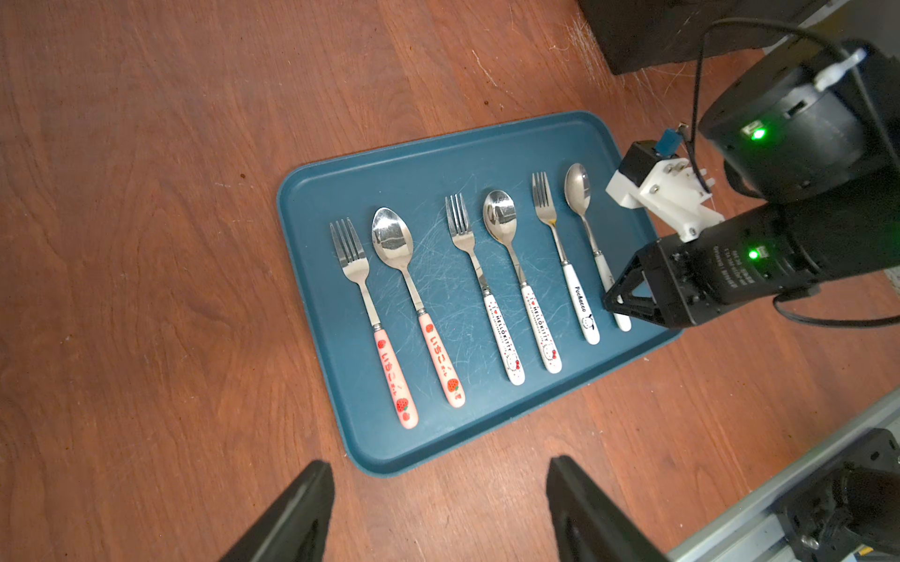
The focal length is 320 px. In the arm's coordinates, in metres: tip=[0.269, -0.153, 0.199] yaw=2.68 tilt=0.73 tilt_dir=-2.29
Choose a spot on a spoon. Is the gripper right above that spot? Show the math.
Spoon: pixel (498, 203)
Where the gripper would land: (397, 403)
Gap right in the picture ≈ 0.097 m
Gap up in the picture ≈ 0.179 m
Picture right, in the arm's axes = (cos(yaw), sin(yaw)) = (cos(2.68), sin(2.68)) = (-0.895, 0.445)
Picture up, in the arm's axes = (-sin(yaw), cos(yaw)) = (-0.445, -0.895)
Move = gap right × picture right + gap up × picture up = 0.097 × (-0.895, 0.445) + 0.179 × (-0.445, -0.895) = (-0.166, -0.117) m
New position = tip + move = (0.269, -0.153) + (-0.166, -0.117) = (0.103, -0.270) m
Distance to move = √((-0.166)² + (-0.117)²) = 0.203 m
Lined up (within 0.02 m)? 0.203 ≥ 0.02, so no
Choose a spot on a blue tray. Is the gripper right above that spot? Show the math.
Blue tray: pixel (404, 176)
Where the gripper would land: (397, 403)
Gap right in the picture ≈ 0.002 m
Gap up in the picture ≈ 0.205 m
Picture right, in the arm's axes = (cos(yaw), sin(yaw)) = (cos(2.68), sin(2.68)) = (-0.895, 0.445)
Picture up, in the arm's axes = (-sin(yaw), cos(yaw)) = (-0.445, -0.895)
Move = gap right × picture right + gap up × picture up = 0.002 × (-0.895, 0.445) + 0.205 × (-0.445, -0.895) = (-0.093, -0.183) m
New position = tip + move = (0.269, -0.153) + (-0.093, -0.183) = (0.176, -0.336) m
Distance to move = √((-0.093)² + (-0.183)²) = 0.205 m
Lined up (within 0.02 m)? 0.205 ≥ 0.02, so no
